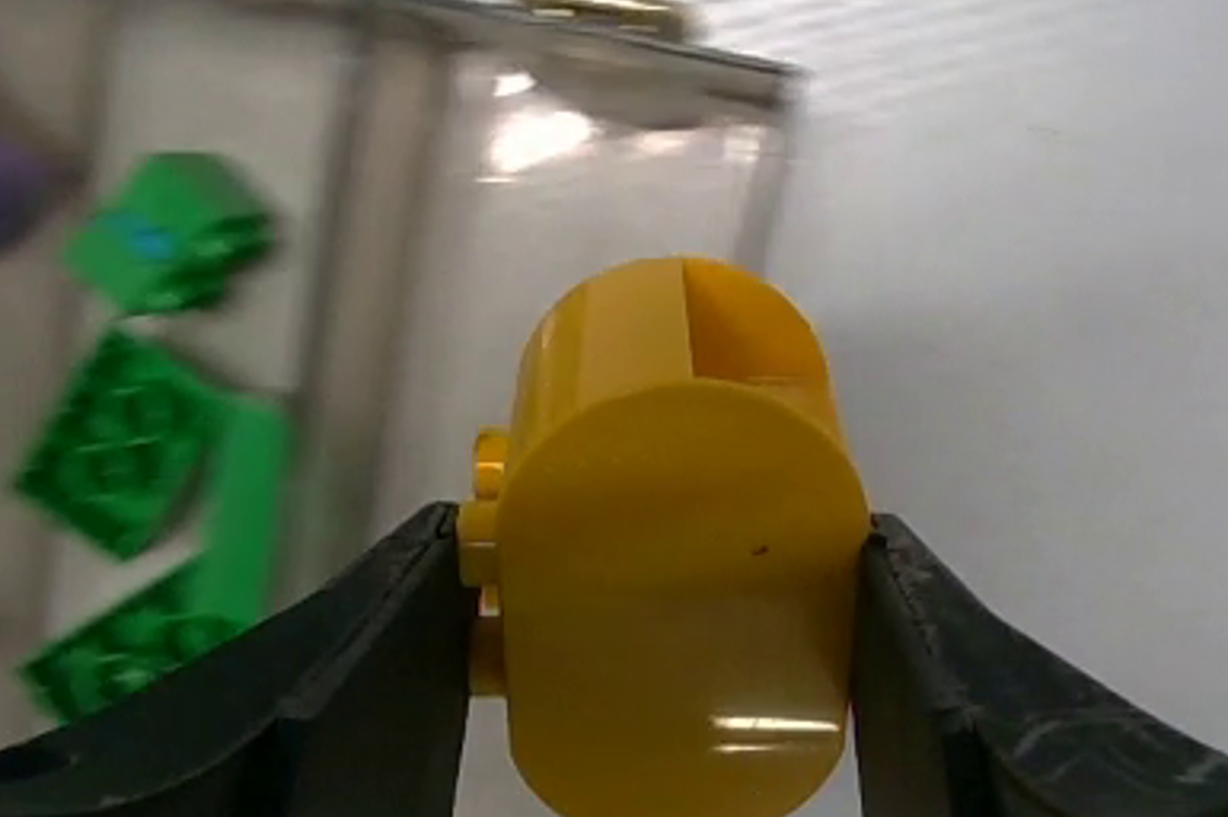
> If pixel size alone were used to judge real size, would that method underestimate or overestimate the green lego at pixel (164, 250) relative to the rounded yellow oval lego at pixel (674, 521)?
underestimate
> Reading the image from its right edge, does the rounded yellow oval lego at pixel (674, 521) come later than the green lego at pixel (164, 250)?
no
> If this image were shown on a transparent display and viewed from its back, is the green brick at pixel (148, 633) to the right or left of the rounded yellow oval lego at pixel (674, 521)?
right
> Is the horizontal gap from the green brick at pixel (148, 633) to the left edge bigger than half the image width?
no
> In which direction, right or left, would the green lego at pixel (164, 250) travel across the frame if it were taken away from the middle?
left
